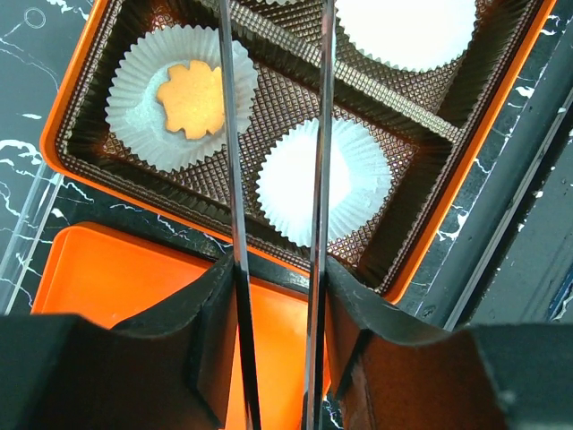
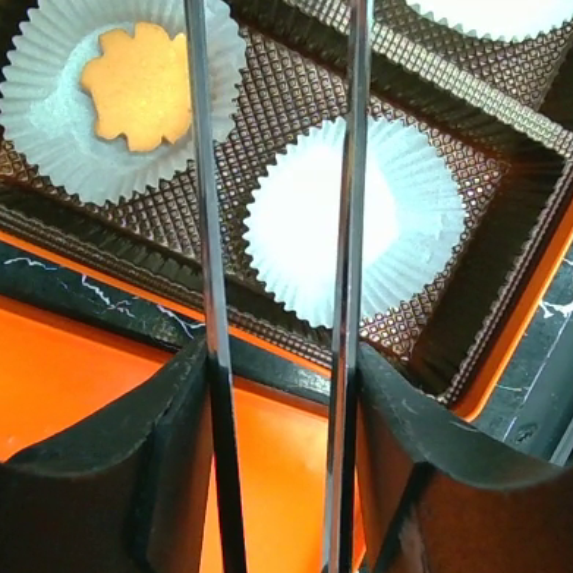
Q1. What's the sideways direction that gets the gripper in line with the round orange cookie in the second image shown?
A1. left

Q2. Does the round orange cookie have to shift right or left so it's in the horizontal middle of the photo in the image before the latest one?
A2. right

